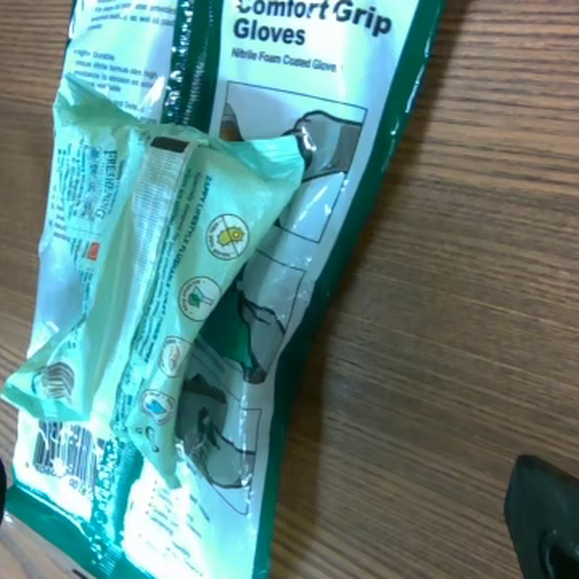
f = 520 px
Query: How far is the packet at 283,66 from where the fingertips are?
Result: 11.4 centimeters
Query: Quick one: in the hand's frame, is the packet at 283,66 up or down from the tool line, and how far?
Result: up 6.7 centimeters
